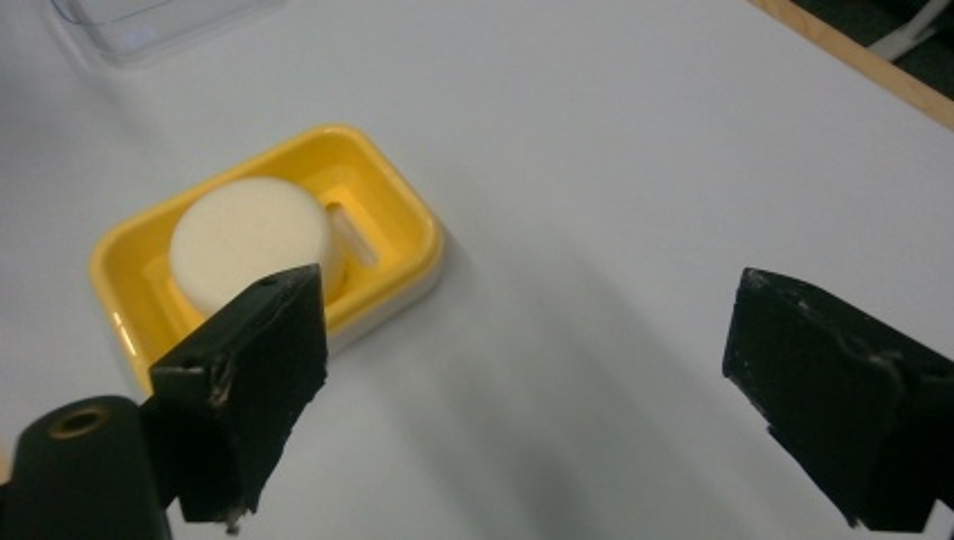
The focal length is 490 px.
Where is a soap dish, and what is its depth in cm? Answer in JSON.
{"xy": [329, 160], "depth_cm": 24.3}
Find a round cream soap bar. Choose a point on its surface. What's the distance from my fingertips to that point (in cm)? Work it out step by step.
Where the fingertips would meet: at (514, 298), depth ≈ 11.2 cm
Round cream soap bar: at (253, 230), depth ≈ 19.3 cm
Forward = object depth - fingertip depth = 19.3 - 11.2 = 8.1 cm
Right of the fingertips ≈ -9.7 cm
Down from the fingertips ≈ -2.2 cm
Straight-line distance = √(forward² + right² + down²) = √(8.1² + (-9.7)² + (-2.2)²) = 12.8 cm
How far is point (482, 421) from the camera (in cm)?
21.1
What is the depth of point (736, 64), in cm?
33.0
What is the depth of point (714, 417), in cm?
21.8
